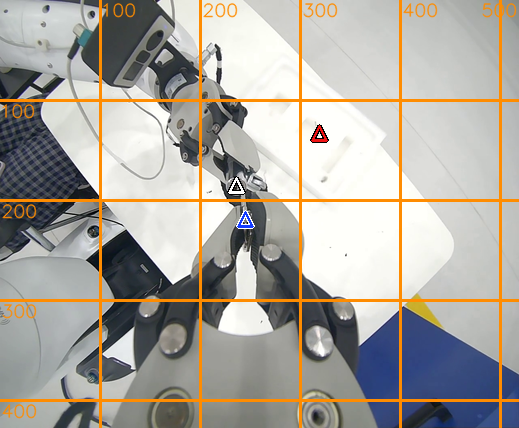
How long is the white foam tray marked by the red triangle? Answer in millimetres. 325 mm
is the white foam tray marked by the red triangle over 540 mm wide nope
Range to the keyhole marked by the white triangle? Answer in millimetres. 181 mm
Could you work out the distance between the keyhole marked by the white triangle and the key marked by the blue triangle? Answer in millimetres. 72 mm
